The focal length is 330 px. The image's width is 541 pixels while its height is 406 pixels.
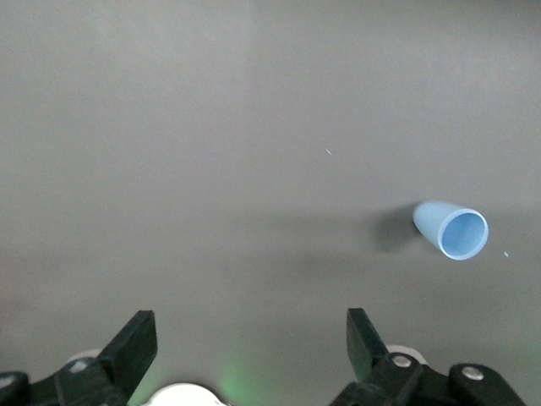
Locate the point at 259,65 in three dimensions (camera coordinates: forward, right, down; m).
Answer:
(0.497, -0.021, -0.215)

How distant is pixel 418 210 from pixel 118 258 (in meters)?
0.526

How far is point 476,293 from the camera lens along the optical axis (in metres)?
0.637

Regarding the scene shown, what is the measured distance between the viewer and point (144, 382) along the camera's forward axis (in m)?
0.618

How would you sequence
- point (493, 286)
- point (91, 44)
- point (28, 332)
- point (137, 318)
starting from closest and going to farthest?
point (137, 318) → point (91, 44) → point (28, 332) → point (493, 286)

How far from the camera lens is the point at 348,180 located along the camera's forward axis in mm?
557

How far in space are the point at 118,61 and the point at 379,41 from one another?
0.396 meters

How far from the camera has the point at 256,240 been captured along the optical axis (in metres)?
0.568

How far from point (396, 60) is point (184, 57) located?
327 millimetres

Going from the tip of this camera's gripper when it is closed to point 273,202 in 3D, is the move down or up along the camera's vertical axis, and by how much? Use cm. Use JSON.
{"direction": "up", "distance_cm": 6.9}

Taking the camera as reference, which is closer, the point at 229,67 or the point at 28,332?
the point at 229,67

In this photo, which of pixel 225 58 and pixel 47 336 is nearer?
pixel 225 58

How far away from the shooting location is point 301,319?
0.615 metres

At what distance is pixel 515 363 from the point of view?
68.8cm

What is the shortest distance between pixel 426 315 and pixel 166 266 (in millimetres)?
503

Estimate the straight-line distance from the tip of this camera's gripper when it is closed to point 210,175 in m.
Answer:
0.396

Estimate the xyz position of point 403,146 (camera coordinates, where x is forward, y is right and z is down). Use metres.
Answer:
(0.551, 0.220, -0.101)

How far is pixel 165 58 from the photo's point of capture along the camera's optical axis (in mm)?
483

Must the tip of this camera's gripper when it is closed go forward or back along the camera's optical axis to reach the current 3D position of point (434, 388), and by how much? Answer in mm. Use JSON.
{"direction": "back", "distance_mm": 64}

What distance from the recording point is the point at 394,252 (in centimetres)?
59.9

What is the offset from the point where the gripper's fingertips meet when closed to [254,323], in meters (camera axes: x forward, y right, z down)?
(0.444, -0.024, 0.155)

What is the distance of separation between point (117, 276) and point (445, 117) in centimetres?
61.7

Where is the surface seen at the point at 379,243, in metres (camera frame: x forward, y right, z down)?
(0.592, 0.193, 0.066)

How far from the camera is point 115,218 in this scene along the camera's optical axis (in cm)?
53.6

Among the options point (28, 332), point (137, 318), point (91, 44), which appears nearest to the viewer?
point (137, 318)

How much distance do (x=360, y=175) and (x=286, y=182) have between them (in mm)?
126

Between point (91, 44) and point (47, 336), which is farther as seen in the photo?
point (47, 336)
